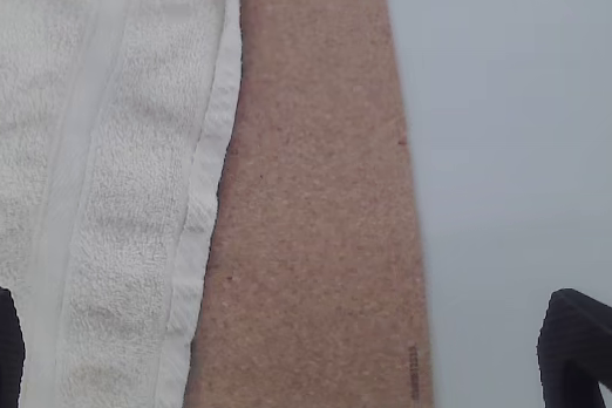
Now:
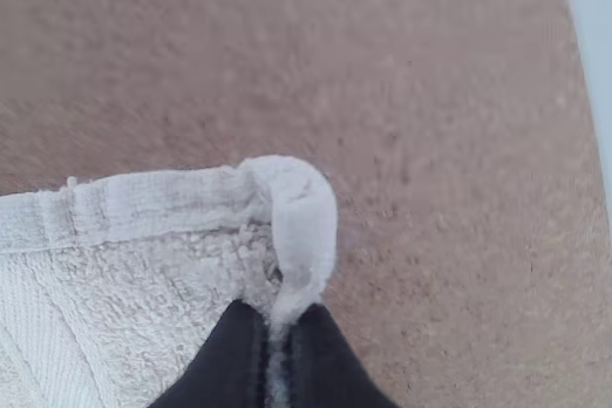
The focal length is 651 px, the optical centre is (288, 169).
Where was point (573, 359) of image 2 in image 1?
[361, 41]
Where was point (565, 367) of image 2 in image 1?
[356, 45]
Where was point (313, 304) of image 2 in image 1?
on the gripper
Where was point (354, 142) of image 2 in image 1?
out of view
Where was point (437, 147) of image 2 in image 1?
out of view
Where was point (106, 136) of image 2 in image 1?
out of view
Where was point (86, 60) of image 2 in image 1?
out of view
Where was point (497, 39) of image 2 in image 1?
out of view
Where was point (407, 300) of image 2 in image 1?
out of view
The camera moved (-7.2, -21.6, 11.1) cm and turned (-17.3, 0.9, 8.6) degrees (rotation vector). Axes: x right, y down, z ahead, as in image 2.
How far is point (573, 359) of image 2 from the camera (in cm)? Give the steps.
In image 1: (361, 41)
Lens distortion: too large to triangulate
Estimated depth ≈ 17.1 cm
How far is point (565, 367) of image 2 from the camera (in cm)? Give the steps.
In image 1: (356, 45)
Lens distortion: too large to triangulate
Estimated depth ≈ 17.1 cm
